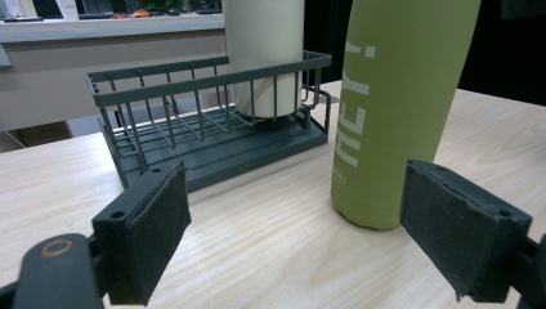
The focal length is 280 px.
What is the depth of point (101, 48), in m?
1.282
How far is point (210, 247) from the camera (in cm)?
20.5
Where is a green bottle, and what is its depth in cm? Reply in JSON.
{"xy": [410, 35], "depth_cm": 14.5}
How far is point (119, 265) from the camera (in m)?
0.066
